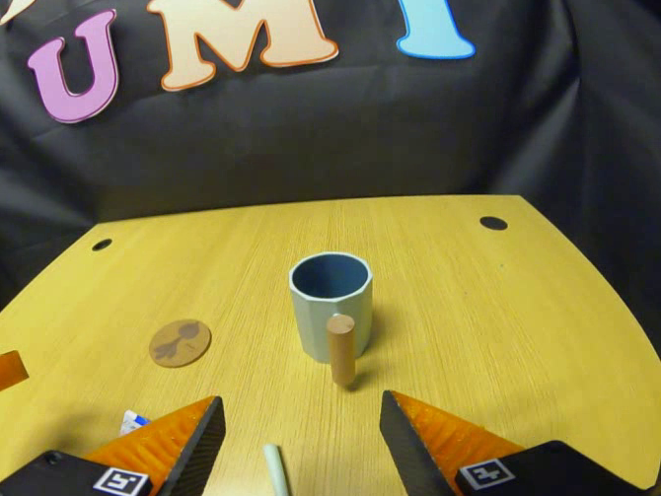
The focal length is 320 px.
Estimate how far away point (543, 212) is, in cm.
64.7
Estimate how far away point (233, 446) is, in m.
0.245
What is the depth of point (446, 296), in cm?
38.3
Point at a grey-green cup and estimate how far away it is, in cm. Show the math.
Pixel: (331, 306)
Edge pixels: (294, 307), (371, 307)
Size in the image = 371 - 294 = 77 px
True size ≈ 7.1 cm
Depth = focal length × true size / size in the image = 320 × 7.1 / 77 = 29.5 cm
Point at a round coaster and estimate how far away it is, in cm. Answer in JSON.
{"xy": [180, 342], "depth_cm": 37.2}
